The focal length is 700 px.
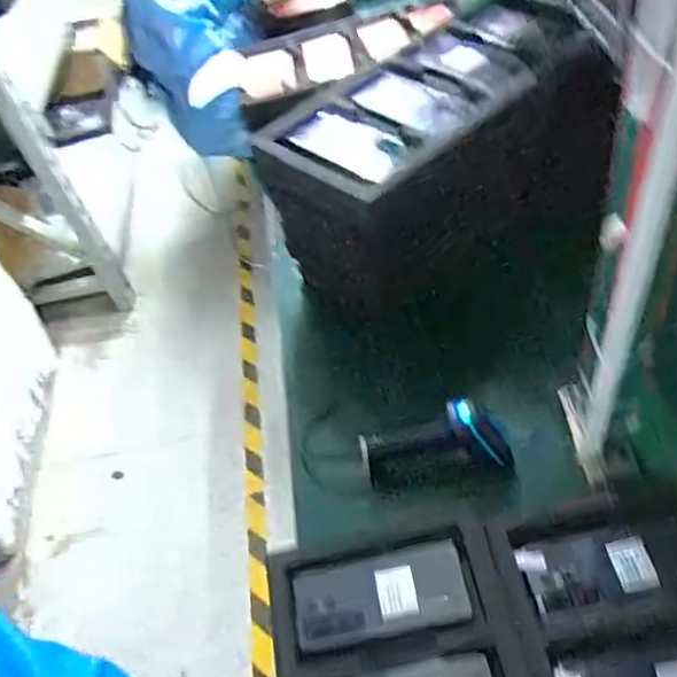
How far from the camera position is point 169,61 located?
1.684m

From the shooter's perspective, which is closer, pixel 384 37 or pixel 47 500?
pixel 384 37

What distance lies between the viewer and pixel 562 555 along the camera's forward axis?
70.6cm

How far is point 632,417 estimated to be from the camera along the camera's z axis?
2.416 ft

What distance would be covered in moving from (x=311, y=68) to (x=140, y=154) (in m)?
0.636

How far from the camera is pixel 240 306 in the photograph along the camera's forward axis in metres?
2.080

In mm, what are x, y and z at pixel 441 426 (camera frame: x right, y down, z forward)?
(117, 100, 790)

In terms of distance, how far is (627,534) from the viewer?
698 mm

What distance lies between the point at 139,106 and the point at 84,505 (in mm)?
1031

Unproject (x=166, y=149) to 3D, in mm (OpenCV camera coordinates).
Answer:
(-455, -501, 1876)

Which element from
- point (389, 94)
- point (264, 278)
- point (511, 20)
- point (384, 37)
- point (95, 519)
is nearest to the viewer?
point (389, 94)

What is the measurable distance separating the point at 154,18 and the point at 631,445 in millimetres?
1469

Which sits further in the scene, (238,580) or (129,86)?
(129,86)

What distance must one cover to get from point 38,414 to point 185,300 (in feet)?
1.692

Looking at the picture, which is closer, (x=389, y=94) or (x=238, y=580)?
(x=389, y=94)

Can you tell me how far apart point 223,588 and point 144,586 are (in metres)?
0.180

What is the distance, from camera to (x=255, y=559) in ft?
5.136

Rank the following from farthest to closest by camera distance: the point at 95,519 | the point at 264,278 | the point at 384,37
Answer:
the point at 264,278 > the point at 95,519 > the point at 384,37

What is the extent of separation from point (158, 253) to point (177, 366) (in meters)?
0.367

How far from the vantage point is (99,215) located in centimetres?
209.7

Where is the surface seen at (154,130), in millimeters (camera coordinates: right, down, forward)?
(-481, -544, 1847)

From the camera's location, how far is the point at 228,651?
1457 mm

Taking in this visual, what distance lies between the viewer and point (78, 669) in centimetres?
40.8
